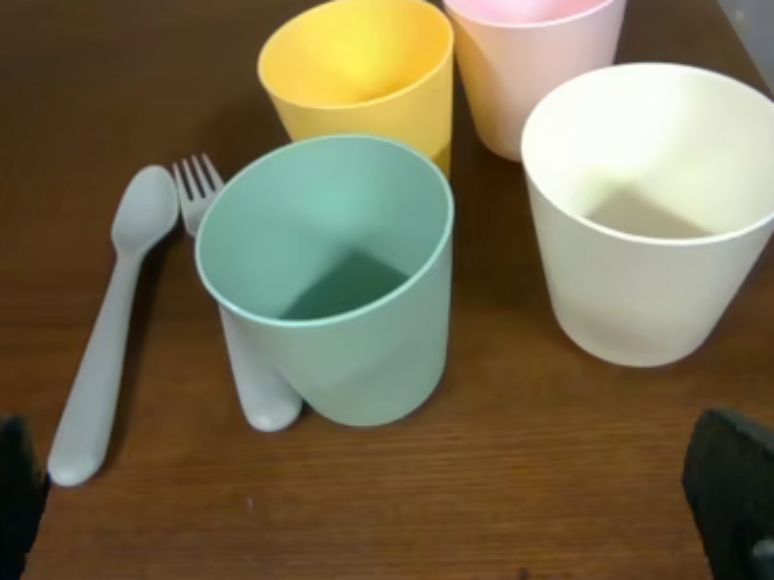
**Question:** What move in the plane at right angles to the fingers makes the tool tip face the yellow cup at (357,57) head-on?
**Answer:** Left: 0.6 centimeters and up: 0.0 centimeters

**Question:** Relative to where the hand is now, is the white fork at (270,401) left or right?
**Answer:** Left

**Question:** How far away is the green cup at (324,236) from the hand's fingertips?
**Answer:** 15.8 centimeters

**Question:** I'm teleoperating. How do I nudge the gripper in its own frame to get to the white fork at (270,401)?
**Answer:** Left: 3.7 centimeters, down: 10.3 centimeters and forward: 12.4 centimeters

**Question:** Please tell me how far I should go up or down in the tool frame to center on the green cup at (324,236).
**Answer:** Down: 4.8 centimeters

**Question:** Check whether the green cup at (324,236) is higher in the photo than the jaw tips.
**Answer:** Yes

